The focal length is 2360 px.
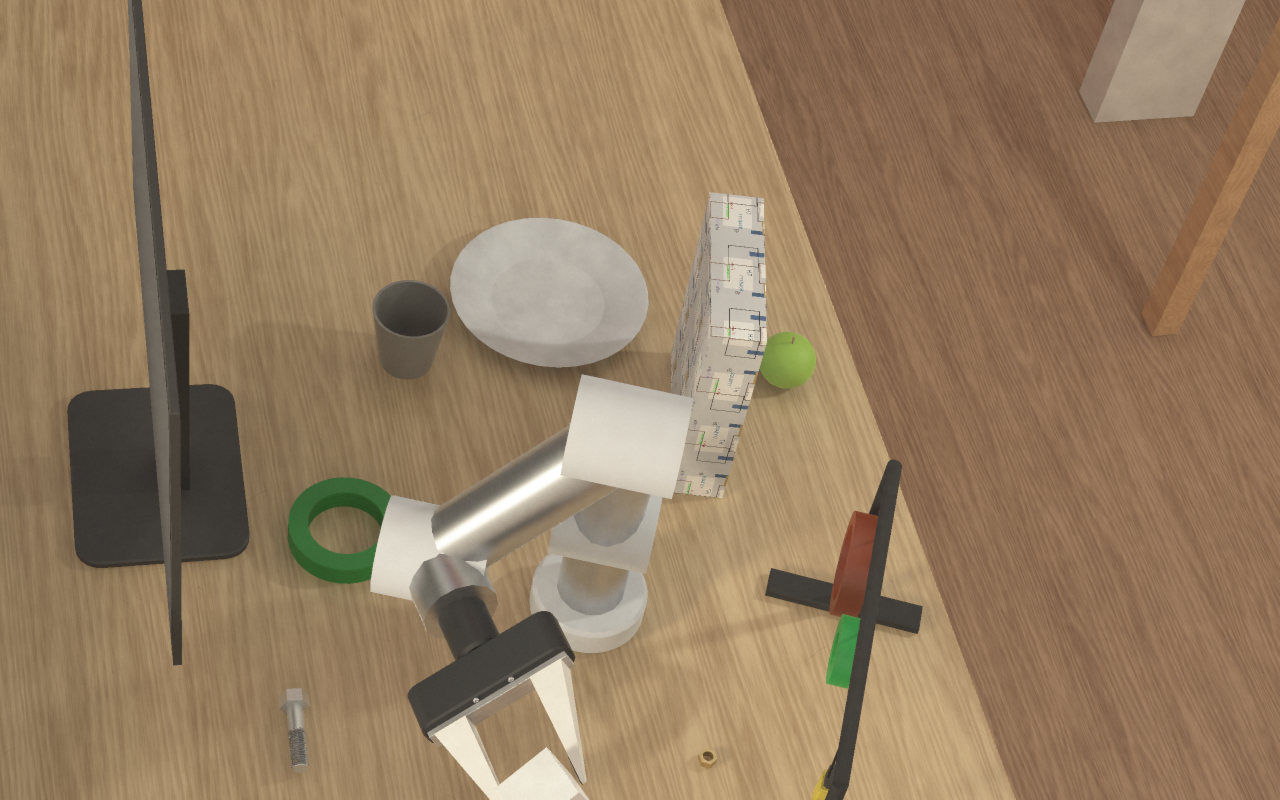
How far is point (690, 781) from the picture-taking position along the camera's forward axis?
225.9cm

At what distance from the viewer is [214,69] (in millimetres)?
2775

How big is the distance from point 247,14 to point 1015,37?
1658mm

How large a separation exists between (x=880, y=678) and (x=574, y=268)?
60.2 cm

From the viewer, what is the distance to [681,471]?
244.7cm

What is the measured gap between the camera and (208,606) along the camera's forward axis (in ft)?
7.563

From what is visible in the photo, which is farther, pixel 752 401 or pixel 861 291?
pixel 861 291

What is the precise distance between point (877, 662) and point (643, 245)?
0.592 metres

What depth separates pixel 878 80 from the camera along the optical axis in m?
3.937

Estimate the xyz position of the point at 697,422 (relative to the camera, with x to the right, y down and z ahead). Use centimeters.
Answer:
(5.8, 2.3, 238.4)

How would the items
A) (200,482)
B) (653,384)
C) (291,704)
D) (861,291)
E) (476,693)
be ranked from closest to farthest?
(476,693)
(291,704)
(200,482)
(653,384)
(861,291)

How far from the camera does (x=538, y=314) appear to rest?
260.1 cm

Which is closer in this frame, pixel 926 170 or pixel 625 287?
pixel 625 287

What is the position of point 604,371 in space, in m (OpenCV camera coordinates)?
(-0.039, -0.031, 2.568)

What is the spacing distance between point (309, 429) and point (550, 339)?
0.291 m

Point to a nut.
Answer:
(710,755)

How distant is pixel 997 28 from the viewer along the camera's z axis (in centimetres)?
406.5

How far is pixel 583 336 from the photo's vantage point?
2.590 m
